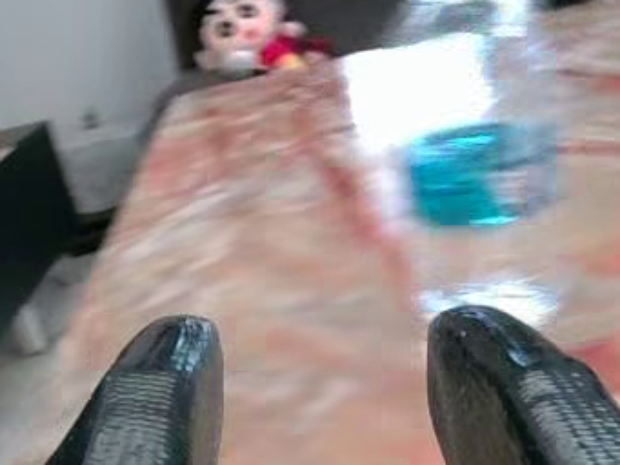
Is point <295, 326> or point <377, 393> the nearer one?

point <377, 393>

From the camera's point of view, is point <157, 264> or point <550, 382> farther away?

point <157, 264>

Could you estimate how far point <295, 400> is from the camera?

~0.244 m

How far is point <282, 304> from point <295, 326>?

~0.023 m

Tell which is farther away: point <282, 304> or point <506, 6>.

point <282, 304>

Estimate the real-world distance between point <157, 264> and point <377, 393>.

~0.183 m

